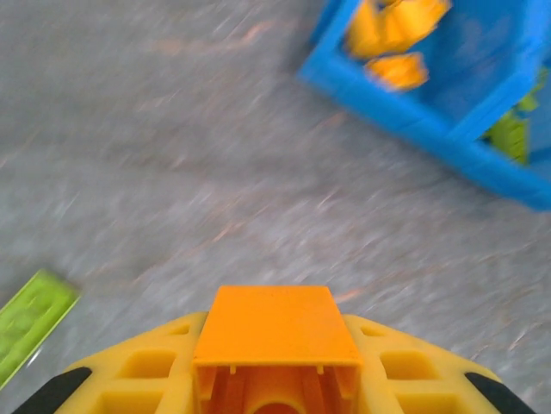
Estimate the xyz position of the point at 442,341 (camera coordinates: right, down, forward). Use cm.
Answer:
(17.1, 13.4, 33.5)

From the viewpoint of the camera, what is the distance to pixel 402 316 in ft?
1.063

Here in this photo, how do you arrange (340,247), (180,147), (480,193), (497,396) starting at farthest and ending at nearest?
1. (480,193)
2. (340,247)
3. (180,147)
4. (497,396)

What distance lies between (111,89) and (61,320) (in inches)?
6.97

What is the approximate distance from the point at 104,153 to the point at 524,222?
1.490ft

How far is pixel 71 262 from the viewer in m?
0.241

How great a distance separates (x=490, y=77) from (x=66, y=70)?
0.343m

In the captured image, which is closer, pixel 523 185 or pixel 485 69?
pixel 485 69

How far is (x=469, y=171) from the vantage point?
340 millimetres

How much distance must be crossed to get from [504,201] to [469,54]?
0.575 ft

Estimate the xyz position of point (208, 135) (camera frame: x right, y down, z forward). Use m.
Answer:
(-0.053, -0.061, 0.288)

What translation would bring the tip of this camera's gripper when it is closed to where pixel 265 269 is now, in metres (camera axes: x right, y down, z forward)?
(-0.006, 0.017, 0.194)

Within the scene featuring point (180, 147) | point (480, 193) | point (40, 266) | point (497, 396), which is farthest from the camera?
point (480, 193)

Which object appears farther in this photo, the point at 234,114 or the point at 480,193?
the point at 480,193

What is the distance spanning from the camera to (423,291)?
33.6cm

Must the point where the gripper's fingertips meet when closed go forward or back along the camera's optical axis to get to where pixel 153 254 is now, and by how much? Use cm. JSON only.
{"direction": "forward", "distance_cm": 16.7}

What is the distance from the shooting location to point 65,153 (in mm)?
250

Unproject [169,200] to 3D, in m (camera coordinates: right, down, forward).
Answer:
(-0.081, -0.006, 0.270)

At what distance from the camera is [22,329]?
0.212 m

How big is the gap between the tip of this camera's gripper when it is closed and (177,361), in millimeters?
34

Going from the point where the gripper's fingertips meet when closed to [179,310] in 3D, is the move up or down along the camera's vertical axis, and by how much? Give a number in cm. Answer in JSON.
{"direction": "down", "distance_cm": 4.5}

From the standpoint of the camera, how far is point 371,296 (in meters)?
0.316

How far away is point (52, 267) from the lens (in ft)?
0.778

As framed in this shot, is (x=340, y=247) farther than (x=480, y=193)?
No

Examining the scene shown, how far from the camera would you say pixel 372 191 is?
0.333m

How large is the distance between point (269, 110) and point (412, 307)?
0.767ft

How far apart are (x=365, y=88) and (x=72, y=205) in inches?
9.75
